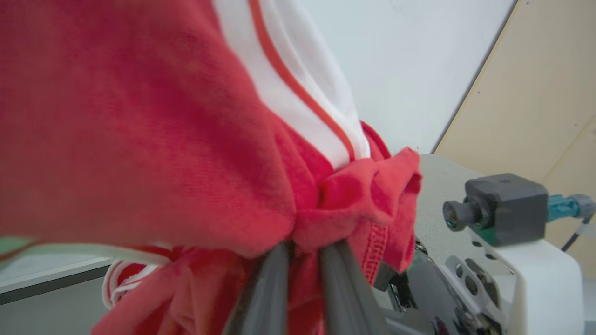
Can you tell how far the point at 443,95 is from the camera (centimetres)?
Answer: about 121.2 cm
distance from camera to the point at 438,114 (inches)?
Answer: about 50.9 in
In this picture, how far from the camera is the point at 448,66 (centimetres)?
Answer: about 109.1 cm
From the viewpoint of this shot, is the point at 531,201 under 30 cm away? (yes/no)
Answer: yes
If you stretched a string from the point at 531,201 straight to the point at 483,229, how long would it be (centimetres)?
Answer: about 2.6 cm
